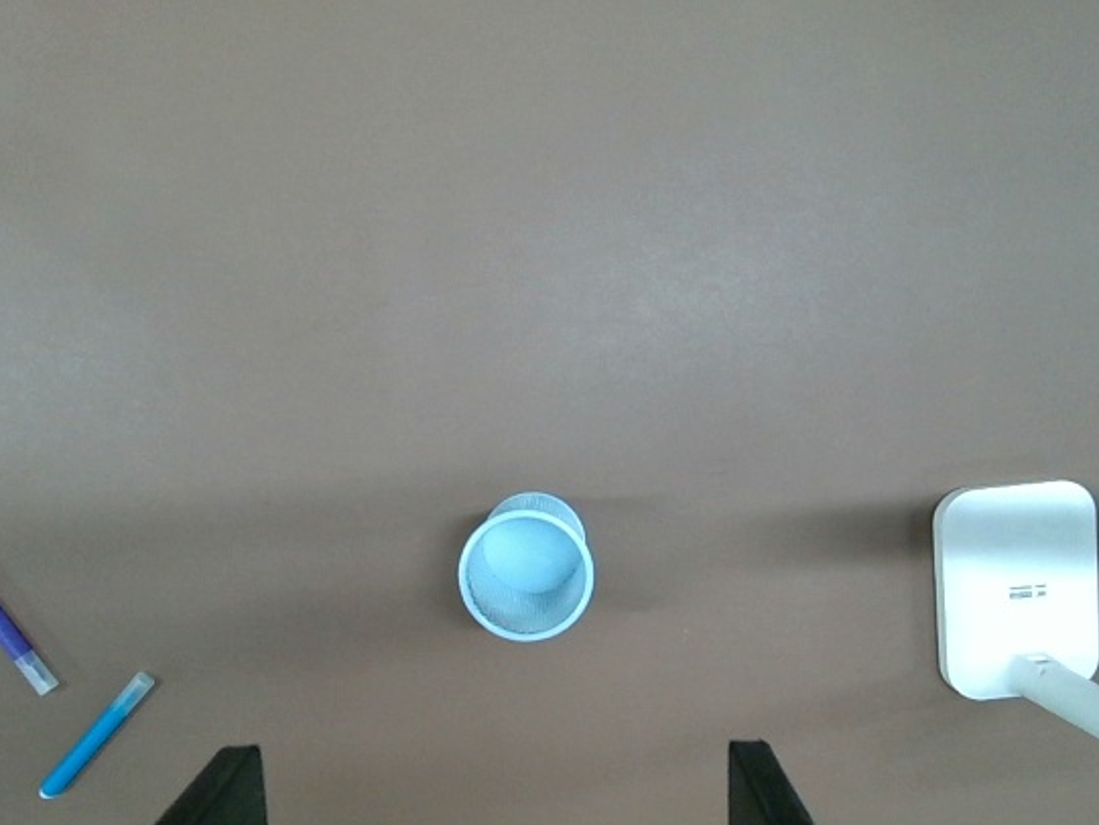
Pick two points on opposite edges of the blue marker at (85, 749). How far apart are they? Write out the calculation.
True size ~ 13.5 cm
Opposite edges: (44, 797), (149, 676)
Size in the image = sqrt((149 - 44)**2 + (797 - 676)**2) = 160 px
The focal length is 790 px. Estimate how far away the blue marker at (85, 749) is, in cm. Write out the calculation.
Distance from the camera = focal length * true size / size in the image = 790 * 13.5 / 160 = 66.7 cm
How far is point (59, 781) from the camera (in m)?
0.632
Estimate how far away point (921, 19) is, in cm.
55.6
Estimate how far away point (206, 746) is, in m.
0.638
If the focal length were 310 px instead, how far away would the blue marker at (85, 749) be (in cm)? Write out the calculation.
Distance from the camera = focal length * true size / size in the image = 310 * 13.5 / 160 = 26.2 cm
